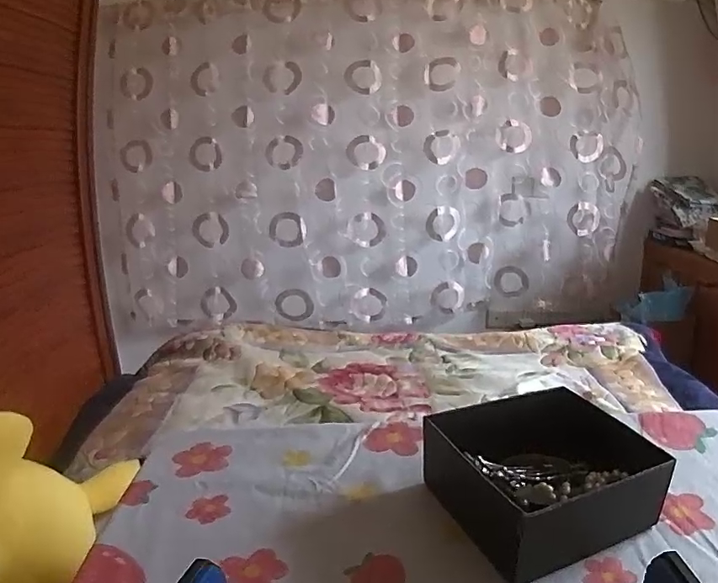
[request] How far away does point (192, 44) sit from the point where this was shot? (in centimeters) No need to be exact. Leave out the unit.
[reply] 192
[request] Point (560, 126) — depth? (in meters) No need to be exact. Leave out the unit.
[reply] 2.01
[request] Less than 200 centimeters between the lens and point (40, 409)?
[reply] yes
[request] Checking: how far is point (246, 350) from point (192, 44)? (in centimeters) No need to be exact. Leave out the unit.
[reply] 142
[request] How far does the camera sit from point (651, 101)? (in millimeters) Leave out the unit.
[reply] 1987
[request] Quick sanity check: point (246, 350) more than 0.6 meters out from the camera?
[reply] yes
